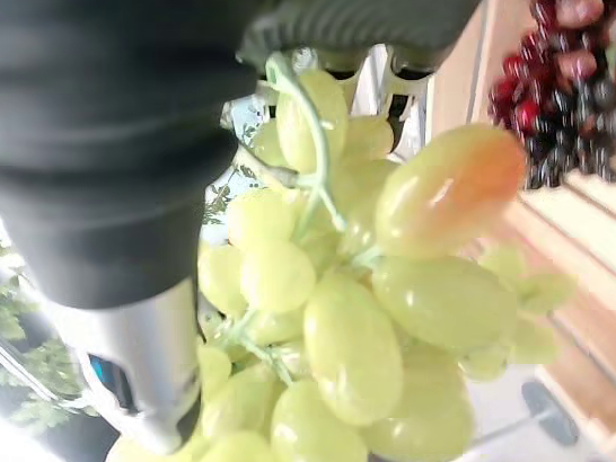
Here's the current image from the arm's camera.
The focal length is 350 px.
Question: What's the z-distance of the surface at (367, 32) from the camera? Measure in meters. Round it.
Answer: 0.08

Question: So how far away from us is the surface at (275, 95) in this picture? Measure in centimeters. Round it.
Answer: 12

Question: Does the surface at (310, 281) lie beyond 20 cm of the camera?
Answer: No.

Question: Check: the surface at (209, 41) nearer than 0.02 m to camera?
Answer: No.

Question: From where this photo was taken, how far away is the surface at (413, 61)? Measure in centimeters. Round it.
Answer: 11

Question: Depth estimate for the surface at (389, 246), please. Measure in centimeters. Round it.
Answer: 9

